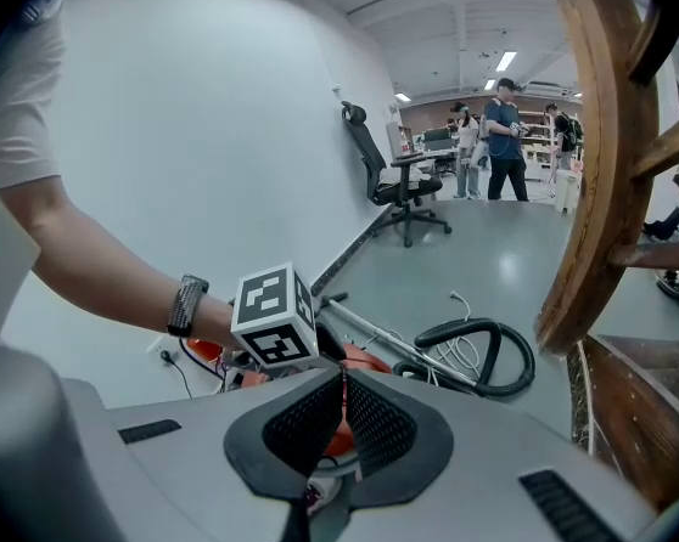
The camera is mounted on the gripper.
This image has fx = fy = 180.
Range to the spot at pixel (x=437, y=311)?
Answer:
Approximately 81.3 cm.
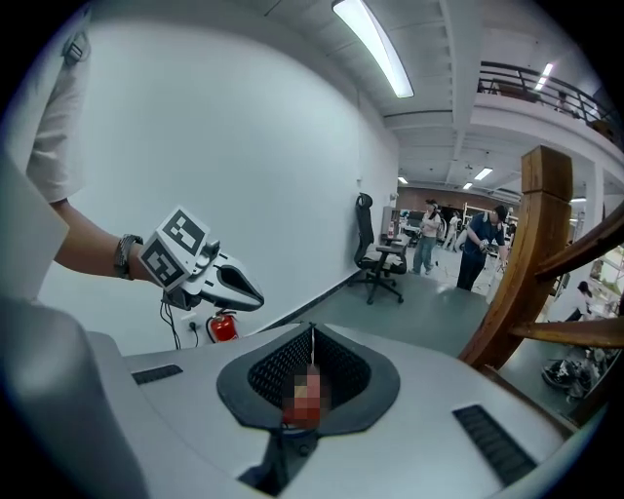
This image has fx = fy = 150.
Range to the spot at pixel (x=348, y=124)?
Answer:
Approximately 120.3 cm.
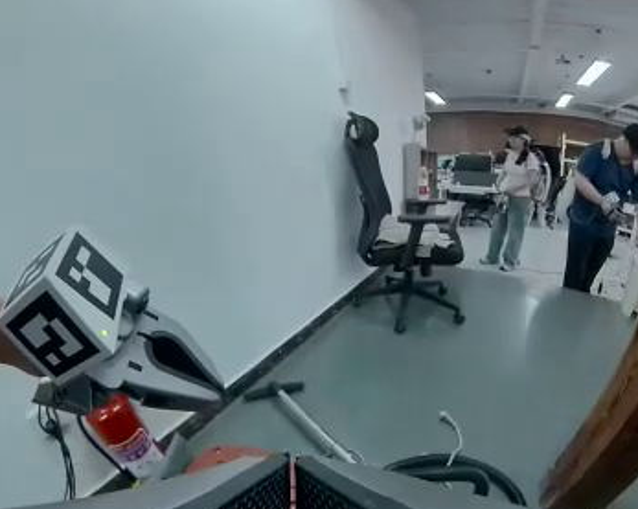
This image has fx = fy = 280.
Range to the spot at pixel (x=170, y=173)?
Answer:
Approximately 75.4 cm.
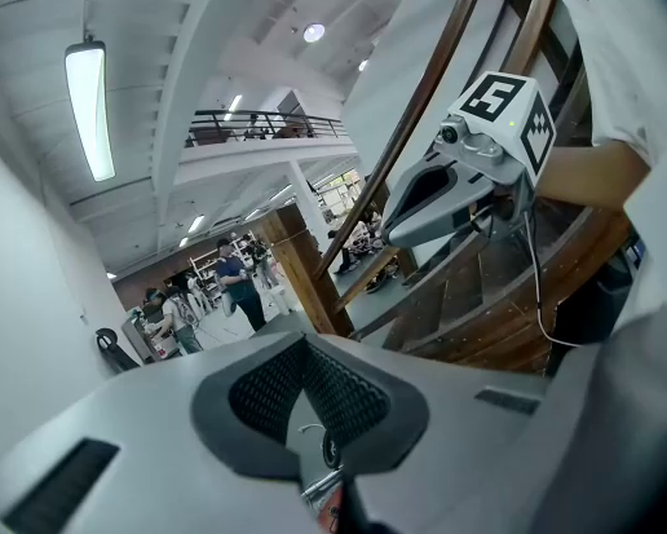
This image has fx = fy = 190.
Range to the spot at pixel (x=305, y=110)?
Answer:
Approximately 424.3 cm.
